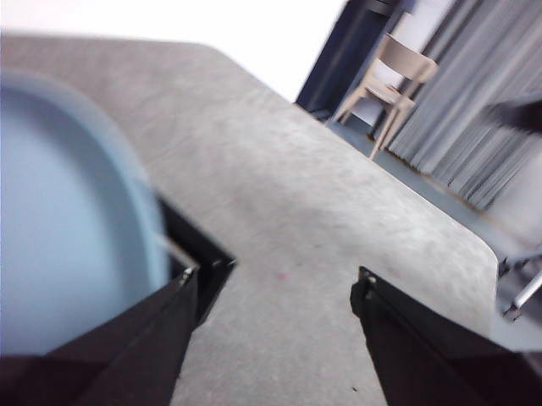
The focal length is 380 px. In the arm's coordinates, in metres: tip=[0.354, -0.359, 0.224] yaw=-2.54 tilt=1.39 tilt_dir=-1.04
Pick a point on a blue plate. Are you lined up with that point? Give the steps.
Blue plate: at (68, 220)
Spot straight below the gripper: below the picture
Gap right in the picture ≈ -0.100 m
Gap up in the picture ≈ 0.084 m
Picture right, in the arm's axes = (cos(yaw), sin(yaw)) = (cos(-2.54), sin(-2.54)) = (-0.824, -0.566)
Picture up, in the arm's axes = (-sin(yaw), cos(yaw)) = (0.566, -0.824)
Move = gap right · picture right + gap up · picture up = -0.100 · (-0.824, -0.566) + 0.084 · (0.566, -0.824) = (0.130, -0.013) m
New position = tip + move = (0.354, -0.359) + (0.130, -0.013) = (0.484, -0.372) m
Distance to move = √(0.130² + (-0.013)²) = 0.131 m
Lined up (within 0.02 m)? 0.131 ≥ 0.02, so no
